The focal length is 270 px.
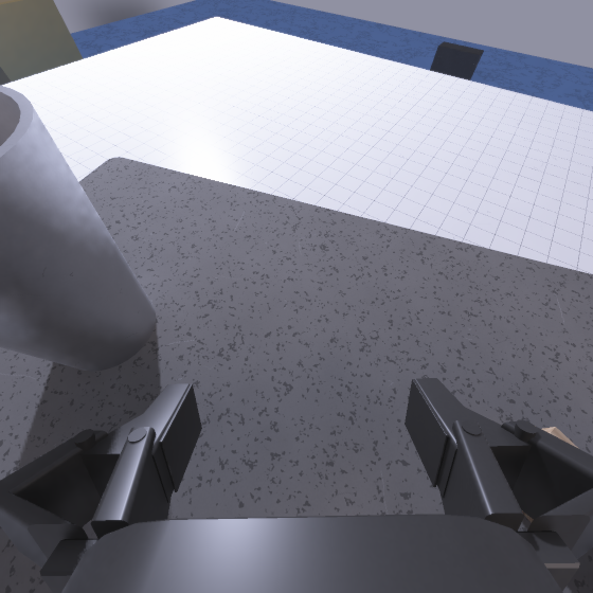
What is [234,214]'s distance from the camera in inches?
7.86

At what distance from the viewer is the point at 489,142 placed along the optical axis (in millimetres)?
263

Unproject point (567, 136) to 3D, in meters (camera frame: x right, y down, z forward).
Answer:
(0.275, -0.163, 0.272)

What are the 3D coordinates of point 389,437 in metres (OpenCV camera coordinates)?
(0.042, 0.065, 0.122)

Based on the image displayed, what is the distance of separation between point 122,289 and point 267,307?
72mm

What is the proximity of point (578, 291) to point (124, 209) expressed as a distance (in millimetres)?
314

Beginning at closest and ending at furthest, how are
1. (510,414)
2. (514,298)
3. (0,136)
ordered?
(0,136)
(510,414)
(514,298)

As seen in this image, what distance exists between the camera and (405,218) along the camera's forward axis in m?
0.202

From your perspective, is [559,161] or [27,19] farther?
[27,19]

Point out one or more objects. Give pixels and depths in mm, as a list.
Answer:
- cup (59, 257): 82 mm

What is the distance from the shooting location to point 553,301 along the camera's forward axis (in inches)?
6.44

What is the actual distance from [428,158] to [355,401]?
0.762 feet

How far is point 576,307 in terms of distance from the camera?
16.1 centimetres

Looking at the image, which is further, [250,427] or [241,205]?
[241,205]

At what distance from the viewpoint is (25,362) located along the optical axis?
0.138 metres

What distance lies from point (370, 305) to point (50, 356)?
0.154 meters

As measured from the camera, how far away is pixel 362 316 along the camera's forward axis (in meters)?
0.156

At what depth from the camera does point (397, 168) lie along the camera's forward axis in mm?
236
